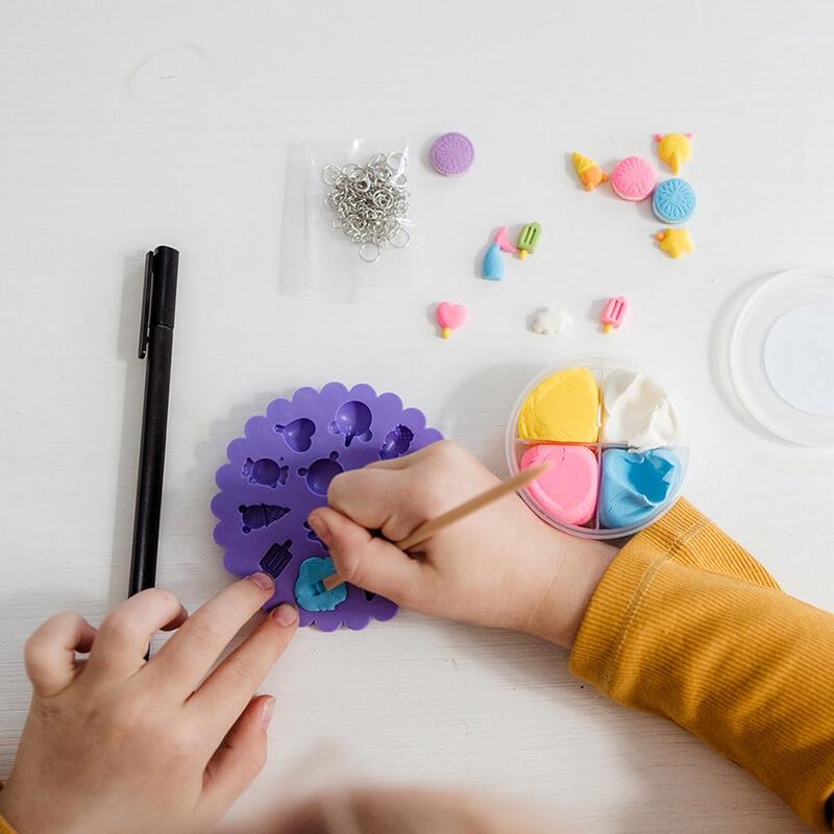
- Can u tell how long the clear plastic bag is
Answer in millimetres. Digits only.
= 59
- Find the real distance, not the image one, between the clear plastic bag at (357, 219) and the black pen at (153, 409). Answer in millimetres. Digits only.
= 101
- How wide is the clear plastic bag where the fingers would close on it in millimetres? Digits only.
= 40
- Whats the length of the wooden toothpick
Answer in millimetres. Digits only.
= 74
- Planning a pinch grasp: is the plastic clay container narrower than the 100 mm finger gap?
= Yes
